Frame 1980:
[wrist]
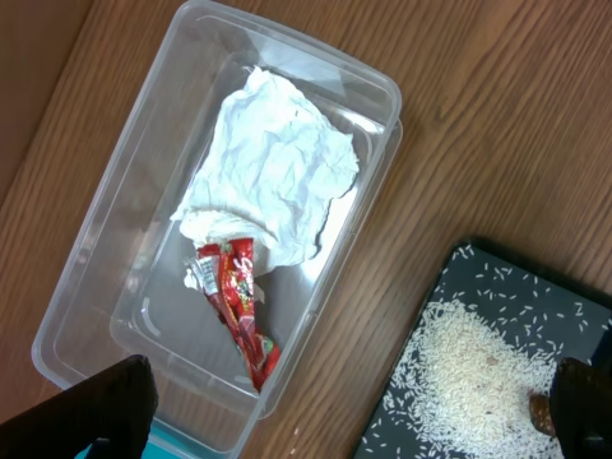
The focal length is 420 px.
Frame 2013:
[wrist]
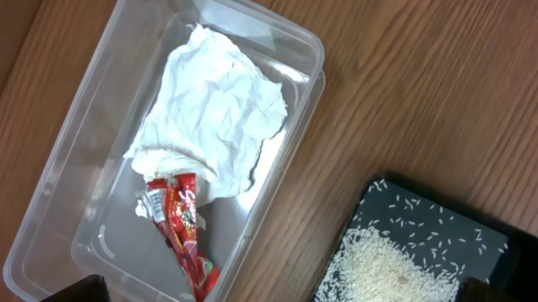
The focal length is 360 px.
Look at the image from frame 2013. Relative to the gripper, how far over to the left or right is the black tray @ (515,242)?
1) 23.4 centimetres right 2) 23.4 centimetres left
1
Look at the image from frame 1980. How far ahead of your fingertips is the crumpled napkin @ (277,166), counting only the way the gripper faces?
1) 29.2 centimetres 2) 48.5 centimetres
1
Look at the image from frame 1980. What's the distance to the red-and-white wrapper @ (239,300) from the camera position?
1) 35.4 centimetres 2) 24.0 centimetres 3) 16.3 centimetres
1
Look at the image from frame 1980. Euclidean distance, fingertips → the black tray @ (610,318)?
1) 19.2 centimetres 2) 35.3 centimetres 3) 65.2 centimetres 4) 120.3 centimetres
2
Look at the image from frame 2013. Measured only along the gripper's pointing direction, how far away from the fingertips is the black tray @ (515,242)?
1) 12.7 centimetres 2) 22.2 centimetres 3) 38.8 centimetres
2
